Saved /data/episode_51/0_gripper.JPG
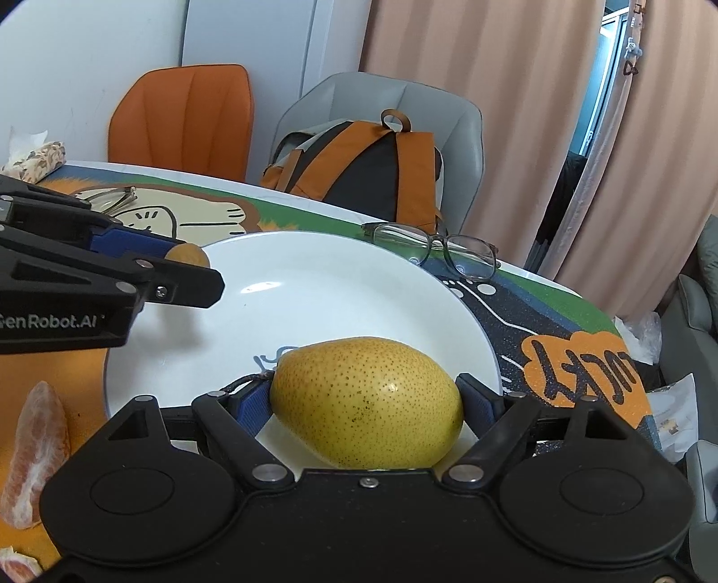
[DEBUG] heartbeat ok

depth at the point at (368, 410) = 99 mm
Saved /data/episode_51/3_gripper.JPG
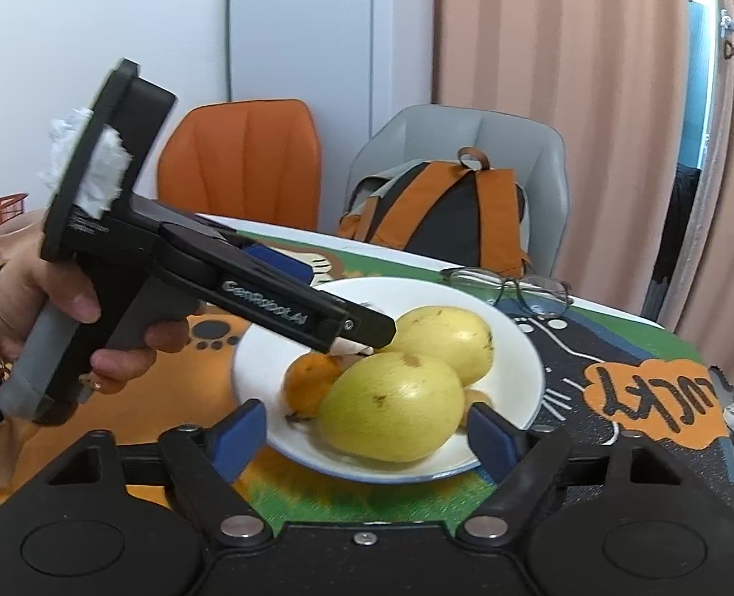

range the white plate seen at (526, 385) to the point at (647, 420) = 123 mm
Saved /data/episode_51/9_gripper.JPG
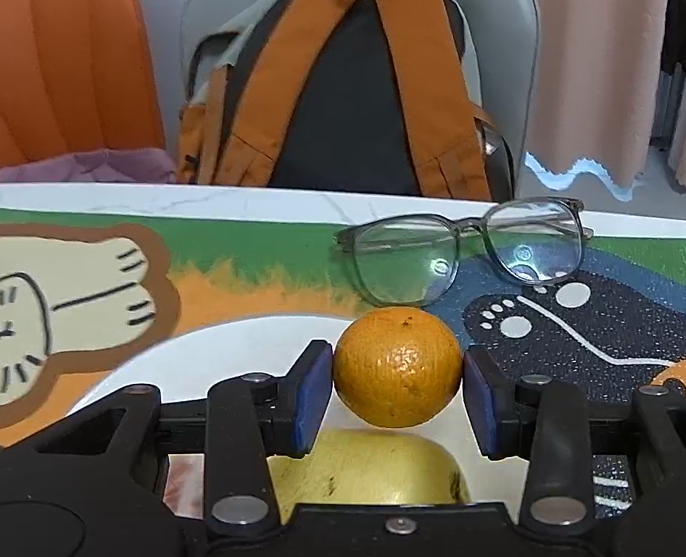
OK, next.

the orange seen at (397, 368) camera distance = 138 mm
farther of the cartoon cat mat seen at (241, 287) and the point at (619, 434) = the cartoon cat mat seen at (241, 287)
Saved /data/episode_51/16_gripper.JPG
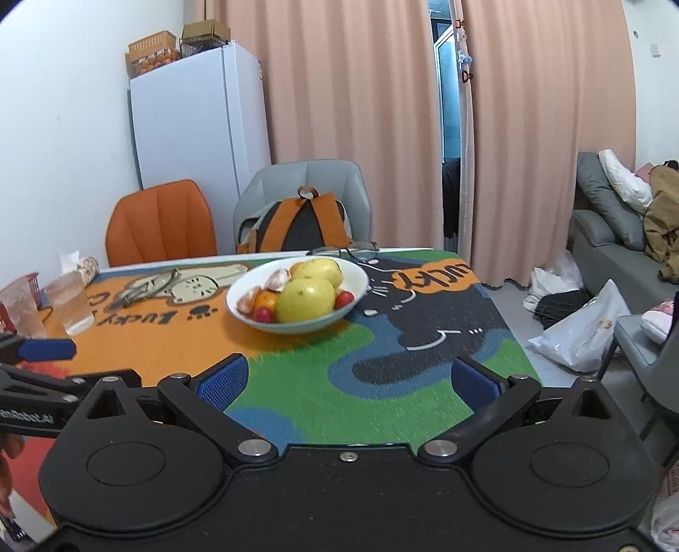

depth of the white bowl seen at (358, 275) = 467 mm
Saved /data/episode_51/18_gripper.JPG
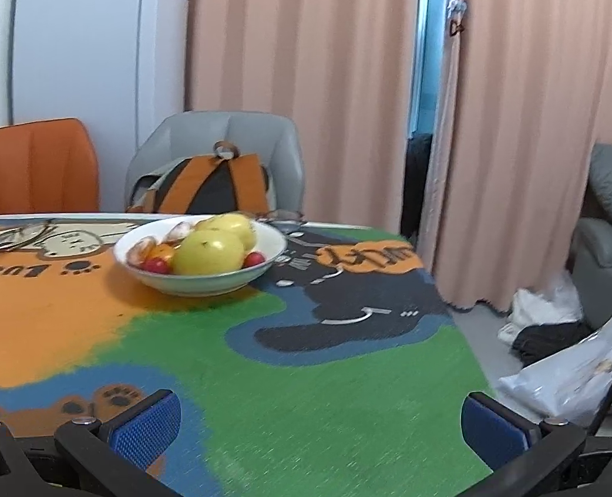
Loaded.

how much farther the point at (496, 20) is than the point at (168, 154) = 414 mm
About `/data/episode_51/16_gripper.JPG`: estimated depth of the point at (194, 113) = 1044 mm
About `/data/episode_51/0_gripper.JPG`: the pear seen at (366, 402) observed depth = 100 mm
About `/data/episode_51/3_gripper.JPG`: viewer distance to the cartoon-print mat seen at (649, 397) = 280 mm
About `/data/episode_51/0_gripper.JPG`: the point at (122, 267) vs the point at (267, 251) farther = the point at (267, 251)
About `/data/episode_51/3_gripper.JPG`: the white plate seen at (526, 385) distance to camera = 247 mm
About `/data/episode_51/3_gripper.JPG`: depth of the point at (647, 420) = 258 mm
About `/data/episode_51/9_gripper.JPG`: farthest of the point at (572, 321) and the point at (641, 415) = the point at (572, 321)
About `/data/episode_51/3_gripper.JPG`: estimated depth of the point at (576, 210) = 1310 mm
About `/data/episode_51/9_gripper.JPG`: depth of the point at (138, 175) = 871 mm
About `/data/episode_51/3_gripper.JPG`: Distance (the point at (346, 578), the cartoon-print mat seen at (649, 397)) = 337 mm
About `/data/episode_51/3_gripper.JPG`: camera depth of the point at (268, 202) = 1101 mm
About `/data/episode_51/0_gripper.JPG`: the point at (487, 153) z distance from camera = 1204 mm
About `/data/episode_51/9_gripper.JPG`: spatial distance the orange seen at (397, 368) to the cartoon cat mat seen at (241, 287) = 178 mm
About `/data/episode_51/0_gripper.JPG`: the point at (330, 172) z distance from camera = 568 mm
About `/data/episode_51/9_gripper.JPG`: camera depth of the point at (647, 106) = 1222 mm
